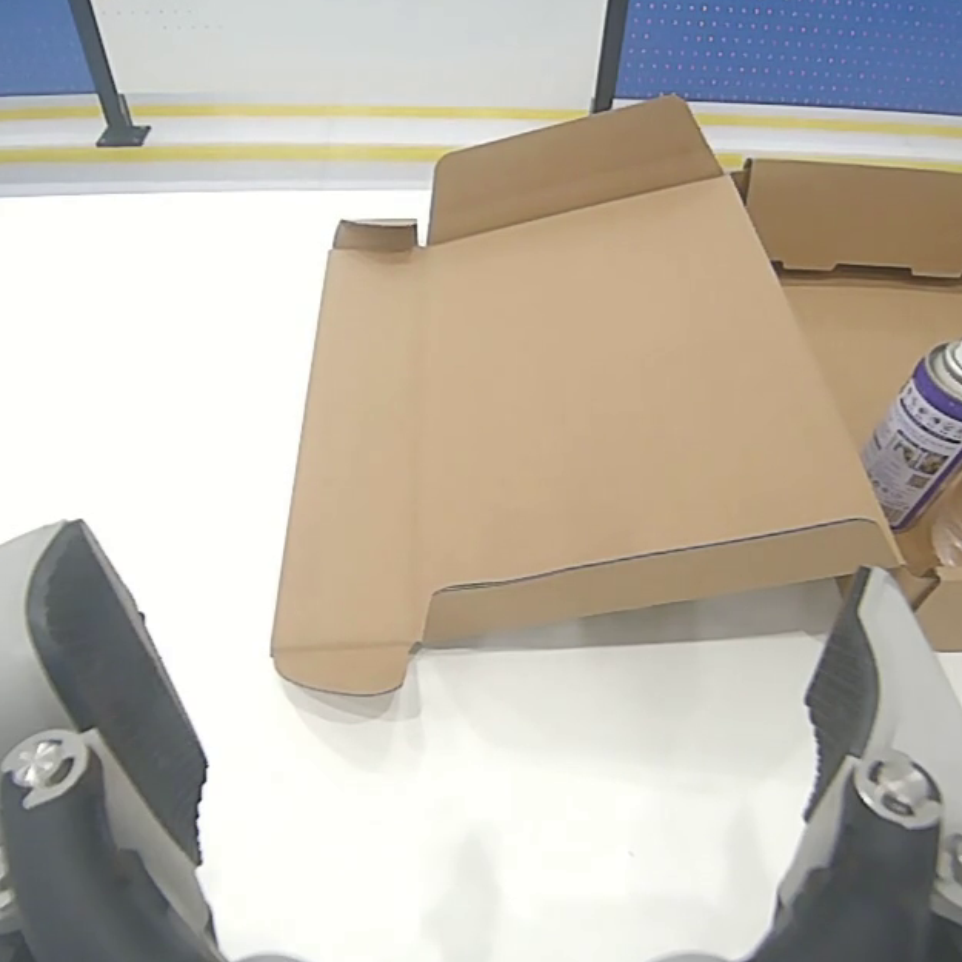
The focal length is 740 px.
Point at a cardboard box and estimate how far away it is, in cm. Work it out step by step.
Pixel: (564, 407)
Edge pixels: (300, 451), (794, 327)
Size in pixels = sqrt((794 - 300)^2 + (451 - 327)^2) = 509 px
Real size: about 26.6 cm
Distance = focal length * real size / size in pixels = 740 * 26.6 / 509 = 38.7 cm
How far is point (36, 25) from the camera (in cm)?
194.8
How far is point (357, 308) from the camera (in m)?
0.466
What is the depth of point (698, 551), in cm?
27.5
